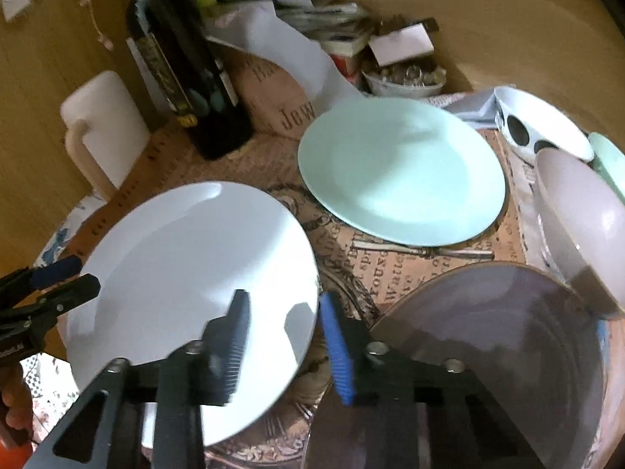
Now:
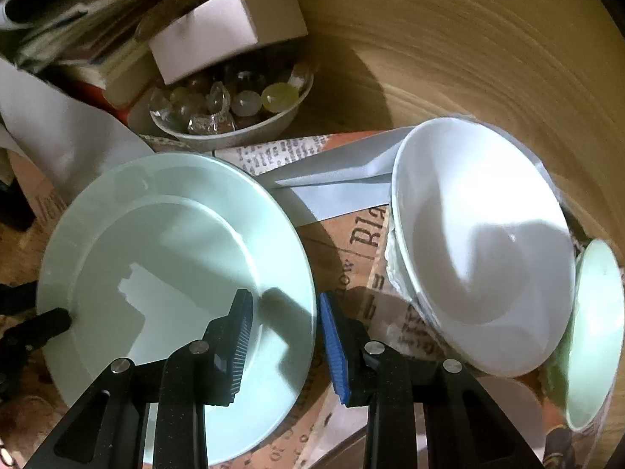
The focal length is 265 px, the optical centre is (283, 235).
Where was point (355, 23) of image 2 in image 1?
[453, 49]
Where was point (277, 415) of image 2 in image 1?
[501, 185]
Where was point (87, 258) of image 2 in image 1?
[343, 143]
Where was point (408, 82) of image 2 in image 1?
[481, 78]
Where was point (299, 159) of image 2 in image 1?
[455, 101]
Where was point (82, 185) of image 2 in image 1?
[323, 109]
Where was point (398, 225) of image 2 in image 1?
[506, 108]
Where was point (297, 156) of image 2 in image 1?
[454, 100]
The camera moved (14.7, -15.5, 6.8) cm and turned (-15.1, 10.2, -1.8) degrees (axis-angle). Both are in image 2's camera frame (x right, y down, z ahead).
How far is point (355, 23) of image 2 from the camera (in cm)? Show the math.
Match in image 1: (453, 49)
Lens distortion: too large to triangulate
Depth by eye ≈ 12.2 cm
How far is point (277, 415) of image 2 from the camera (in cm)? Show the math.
Match in image 1: (501, 185)
Lens distortion: too large to triangulate
Depth by eye ≈ 9.7 cm
